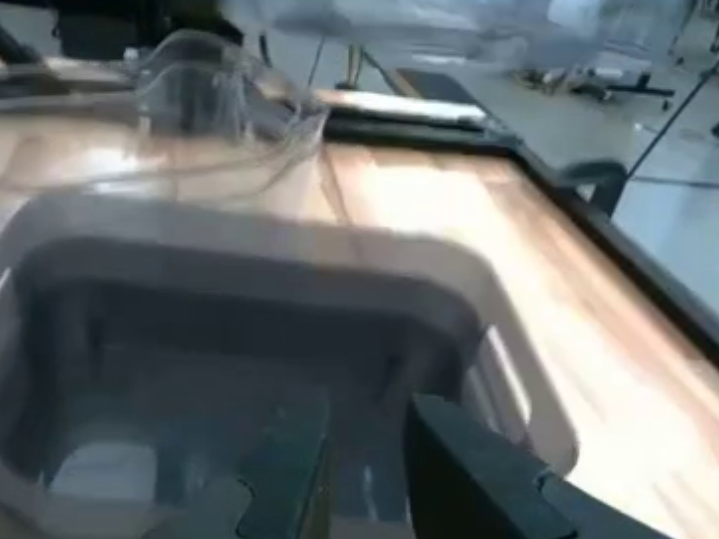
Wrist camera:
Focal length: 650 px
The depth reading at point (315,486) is 0.08 m.
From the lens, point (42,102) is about 0.62 m away.
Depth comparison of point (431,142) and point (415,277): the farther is point (431,142).
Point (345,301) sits 0.31 m from the camera.
